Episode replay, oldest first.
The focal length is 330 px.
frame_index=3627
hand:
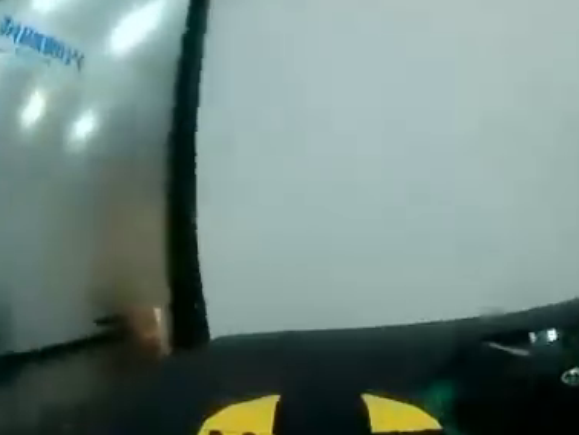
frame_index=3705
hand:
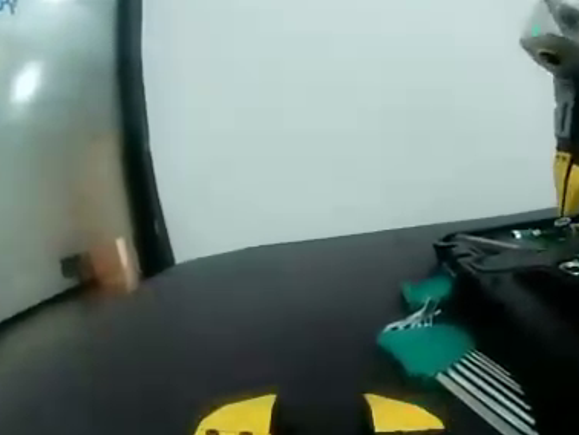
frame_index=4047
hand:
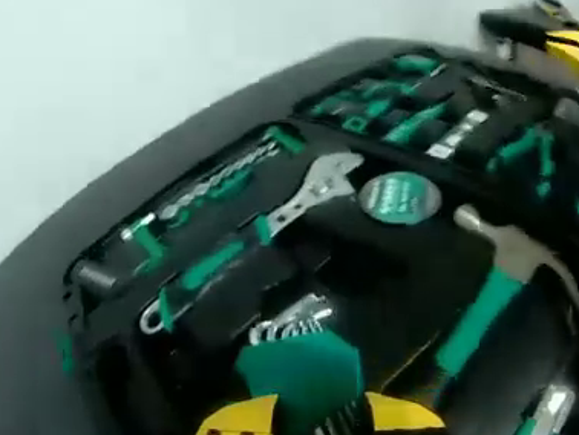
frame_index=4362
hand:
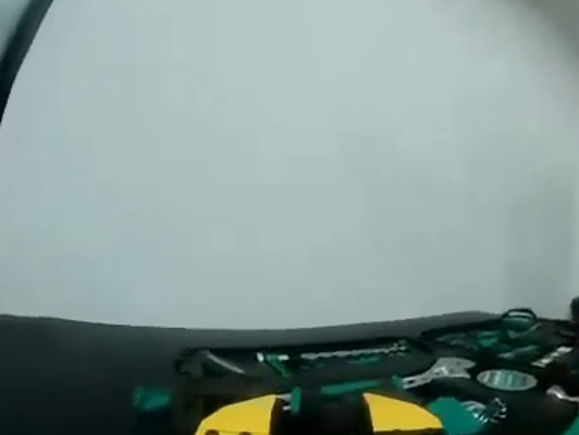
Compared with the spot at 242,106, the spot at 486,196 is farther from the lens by 17.0 cm.
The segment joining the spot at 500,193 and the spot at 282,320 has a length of 73.8 cm.
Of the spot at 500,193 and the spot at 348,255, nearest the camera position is the spot at 348,255.
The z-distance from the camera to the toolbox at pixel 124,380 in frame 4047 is 15.6 cm.
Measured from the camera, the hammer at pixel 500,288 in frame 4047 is 14.4 cm away.
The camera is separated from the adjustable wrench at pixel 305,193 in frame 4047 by 23.6 cm.
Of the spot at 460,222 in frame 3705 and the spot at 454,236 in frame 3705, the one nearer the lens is the spot at 454,236 in frame 3705.
